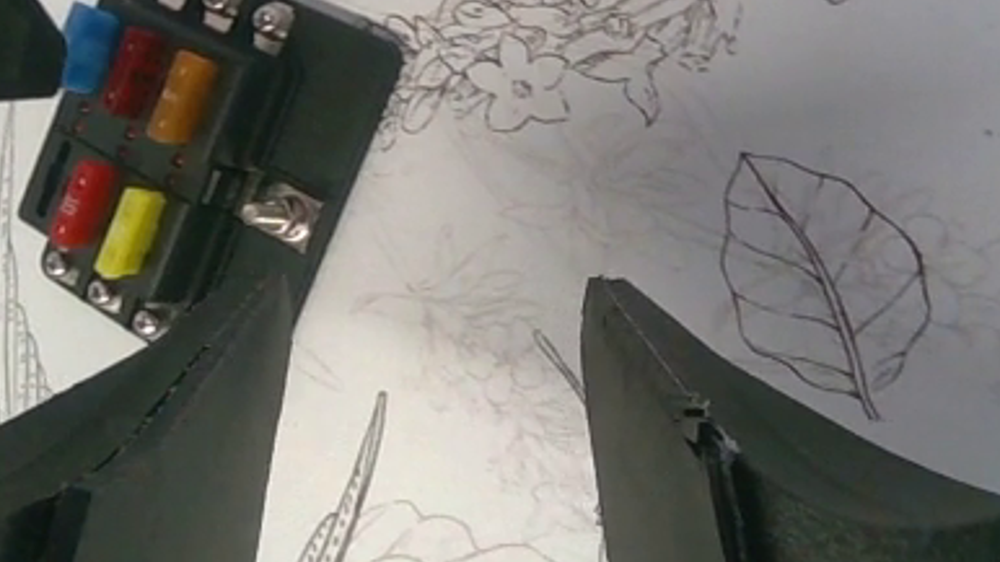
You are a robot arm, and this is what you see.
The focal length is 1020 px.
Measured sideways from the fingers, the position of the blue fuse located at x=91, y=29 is 7.1 centimeters to the left.
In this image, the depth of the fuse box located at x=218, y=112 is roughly 21.1 centimeters.
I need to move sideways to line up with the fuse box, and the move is 4.2 centimeters to the left.
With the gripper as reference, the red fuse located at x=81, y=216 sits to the left.
